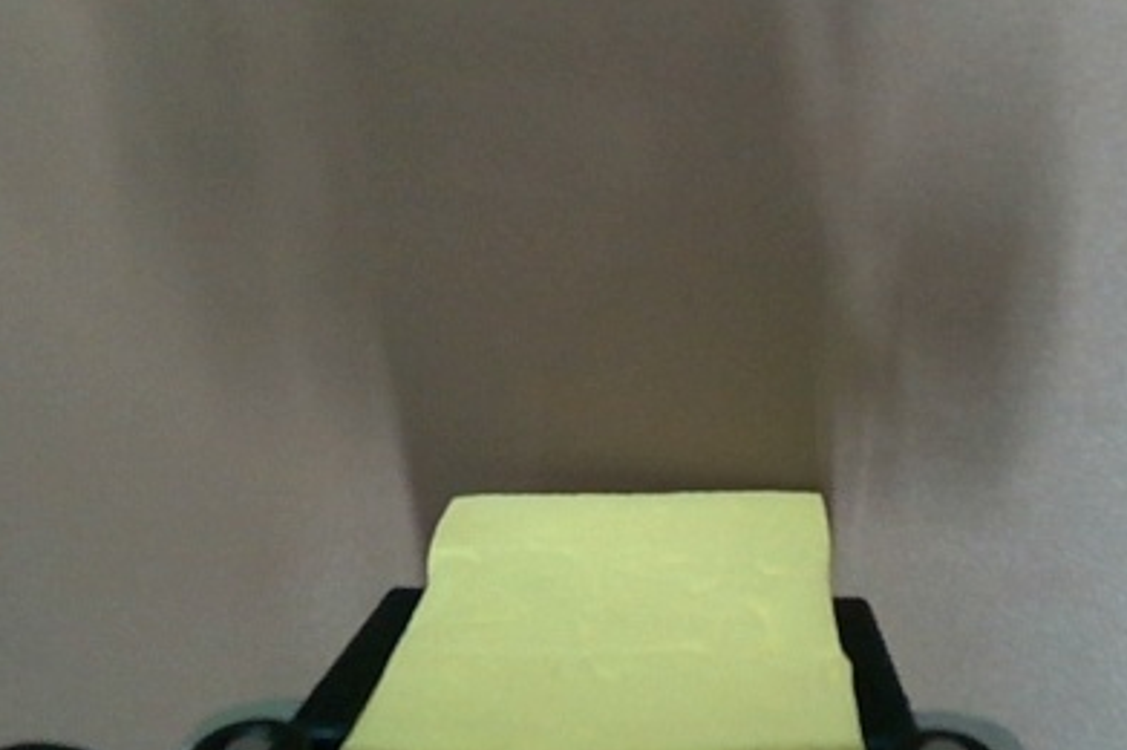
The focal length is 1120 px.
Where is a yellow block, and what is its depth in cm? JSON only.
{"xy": [603, 742], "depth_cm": 11.6}
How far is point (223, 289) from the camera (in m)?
0.186
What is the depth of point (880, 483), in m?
0.168
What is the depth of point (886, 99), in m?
0.155
